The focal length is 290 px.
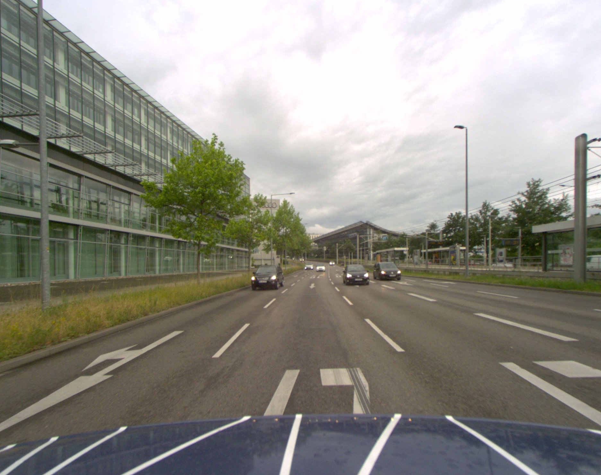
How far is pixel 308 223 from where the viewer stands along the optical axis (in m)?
74.6

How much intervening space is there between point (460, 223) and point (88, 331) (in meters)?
76.9

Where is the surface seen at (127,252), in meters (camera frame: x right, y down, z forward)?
(-15.41, 1.40, 25.99)

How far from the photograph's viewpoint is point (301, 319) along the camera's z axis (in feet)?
28.7

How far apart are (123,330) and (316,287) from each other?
14576 mm

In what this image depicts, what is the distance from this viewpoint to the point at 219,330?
7668 mm

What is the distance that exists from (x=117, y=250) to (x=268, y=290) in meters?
15.8

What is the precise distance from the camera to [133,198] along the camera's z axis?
2652 centimetres

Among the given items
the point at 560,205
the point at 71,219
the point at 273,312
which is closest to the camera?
the point at 273,312

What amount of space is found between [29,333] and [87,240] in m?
20.5

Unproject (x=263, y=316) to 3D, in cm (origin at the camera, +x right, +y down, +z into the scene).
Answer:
(-123, 263, 944)

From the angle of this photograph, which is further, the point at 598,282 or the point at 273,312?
the point at 598,282

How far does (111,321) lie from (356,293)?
11.4 meters

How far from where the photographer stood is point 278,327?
7.73 metres

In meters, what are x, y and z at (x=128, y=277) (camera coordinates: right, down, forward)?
(-15.40, 3.60, 25.82)

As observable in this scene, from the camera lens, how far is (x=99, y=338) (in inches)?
266

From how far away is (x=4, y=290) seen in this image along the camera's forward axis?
14888 mm

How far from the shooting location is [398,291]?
1590cm

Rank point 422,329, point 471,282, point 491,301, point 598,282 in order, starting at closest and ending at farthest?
point 422,329, point 491,301, point 598,282, point 471,282

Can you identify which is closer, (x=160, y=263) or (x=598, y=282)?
(x=598, y=282)

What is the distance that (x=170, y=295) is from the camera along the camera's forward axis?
475 inches

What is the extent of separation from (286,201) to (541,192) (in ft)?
134
